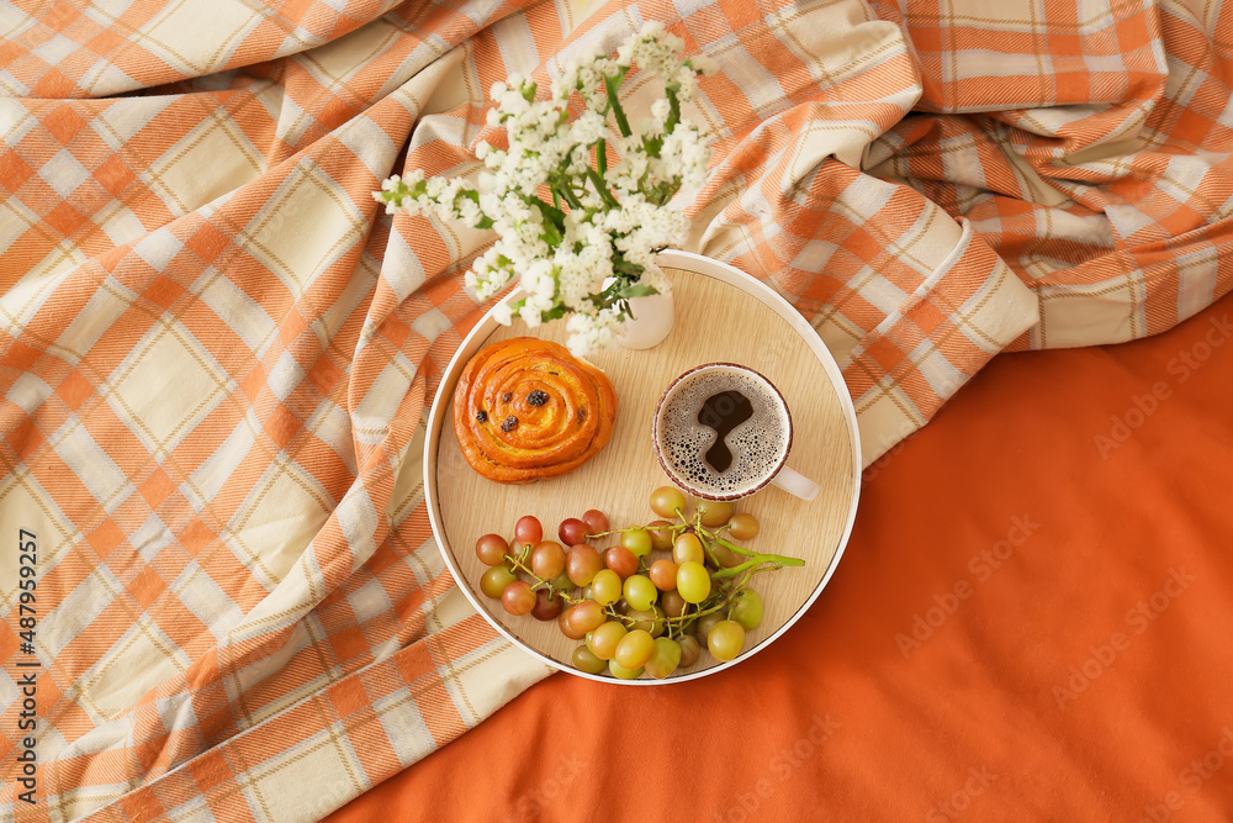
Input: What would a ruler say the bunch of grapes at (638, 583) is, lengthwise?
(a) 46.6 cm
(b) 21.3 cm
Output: b
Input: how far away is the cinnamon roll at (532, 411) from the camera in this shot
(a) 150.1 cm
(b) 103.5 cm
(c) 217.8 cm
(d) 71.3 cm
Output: d
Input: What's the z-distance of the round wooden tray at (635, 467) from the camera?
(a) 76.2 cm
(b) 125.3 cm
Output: a
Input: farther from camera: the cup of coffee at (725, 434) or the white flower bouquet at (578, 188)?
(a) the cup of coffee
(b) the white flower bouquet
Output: a
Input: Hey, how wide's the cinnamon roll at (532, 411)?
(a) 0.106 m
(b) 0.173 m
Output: a
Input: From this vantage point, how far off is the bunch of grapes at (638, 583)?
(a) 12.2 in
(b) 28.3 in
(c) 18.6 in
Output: b
